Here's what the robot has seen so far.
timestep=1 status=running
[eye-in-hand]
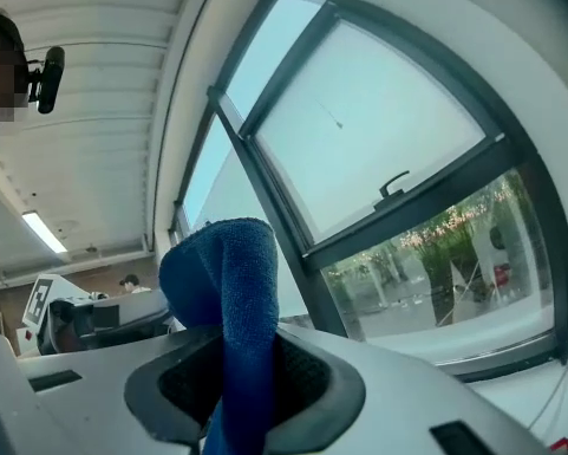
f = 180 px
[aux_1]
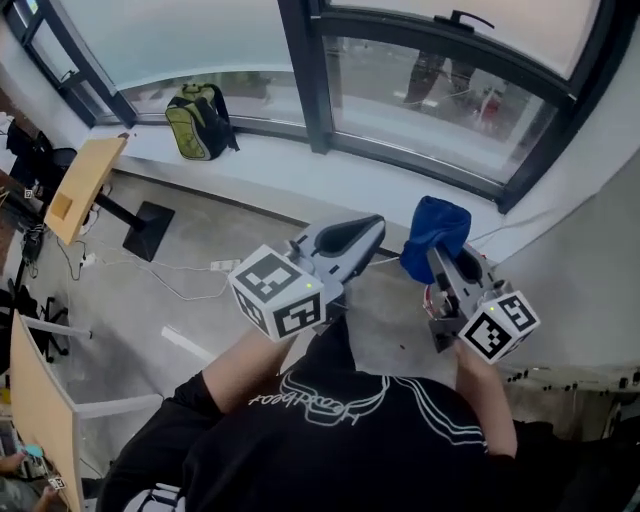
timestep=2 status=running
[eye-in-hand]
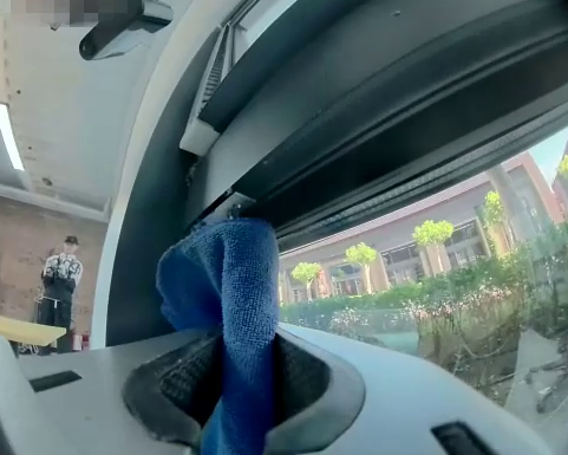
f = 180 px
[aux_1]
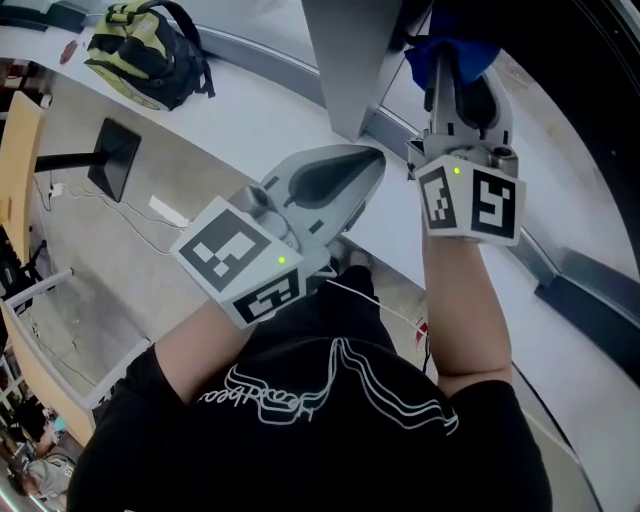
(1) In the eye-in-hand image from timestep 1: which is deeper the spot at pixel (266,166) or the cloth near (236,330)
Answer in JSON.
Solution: {"answer": "spot at pixel (266,166)"}
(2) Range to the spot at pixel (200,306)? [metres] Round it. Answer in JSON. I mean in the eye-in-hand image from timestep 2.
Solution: {"answer_m": 0.1}
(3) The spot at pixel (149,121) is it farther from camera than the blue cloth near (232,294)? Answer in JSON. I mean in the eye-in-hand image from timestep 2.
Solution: {"answer": true}
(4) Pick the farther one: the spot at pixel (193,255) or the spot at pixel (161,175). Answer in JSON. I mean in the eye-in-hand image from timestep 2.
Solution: {"answer": "spot at pixel (161,175)"}
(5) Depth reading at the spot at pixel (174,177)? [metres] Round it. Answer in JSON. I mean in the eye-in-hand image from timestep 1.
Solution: {"answer_m": 1.9}
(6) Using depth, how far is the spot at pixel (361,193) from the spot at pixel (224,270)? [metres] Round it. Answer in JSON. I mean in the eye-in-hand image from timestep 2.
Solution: {"answer_m": 0.1}
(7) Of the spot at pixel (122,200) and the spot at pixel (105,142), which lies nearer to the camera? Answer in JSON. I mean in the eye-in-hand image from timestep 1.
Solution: {"answer": "spot at pixel (105,142)"}
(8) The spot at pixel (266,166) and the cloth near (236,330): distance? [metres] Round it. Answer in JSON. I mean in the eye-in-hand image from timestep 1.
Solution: {"answer_m": 1.0}
